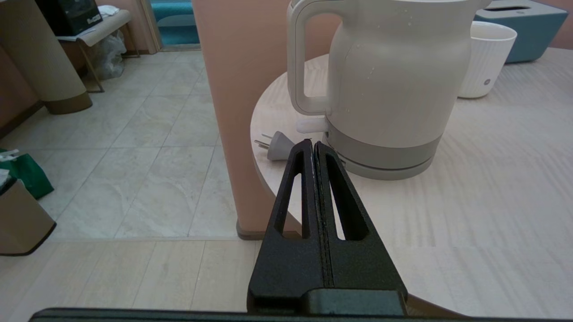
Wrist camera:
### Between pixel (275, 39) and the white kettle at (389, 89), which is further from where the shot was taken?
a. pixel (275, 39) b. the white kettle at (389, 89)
a

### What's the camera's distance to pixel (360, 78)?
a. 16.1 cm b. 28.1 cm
b

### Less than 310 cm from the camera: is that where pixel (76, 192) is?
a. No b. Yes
b

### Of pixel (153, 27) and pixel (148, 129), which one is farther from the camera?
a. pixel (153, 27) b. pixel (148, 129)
a

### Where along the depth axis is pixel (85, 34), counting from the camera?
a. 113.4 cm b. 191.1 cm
b

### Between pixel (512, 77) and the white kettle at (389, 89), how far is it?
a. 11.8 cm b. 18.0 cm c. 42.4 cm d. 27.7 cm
c

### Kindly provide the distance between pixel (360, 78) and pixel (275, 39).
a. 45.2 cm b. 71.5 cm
a

